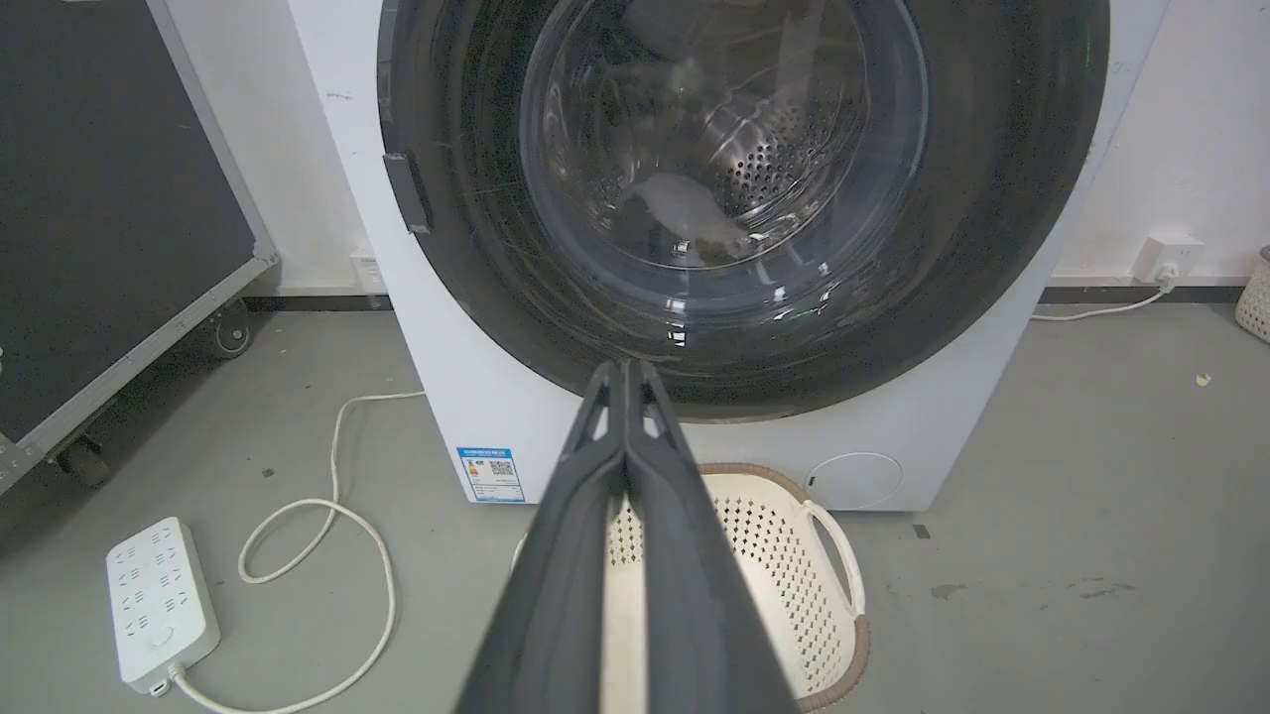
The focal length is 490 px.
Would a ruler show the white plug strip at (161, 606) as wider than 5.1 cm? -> yep
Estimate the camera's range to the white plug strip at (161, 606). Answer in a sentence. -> Judging by eye, the white plug strip at (161, 606) is 57.3 cm from the camera.
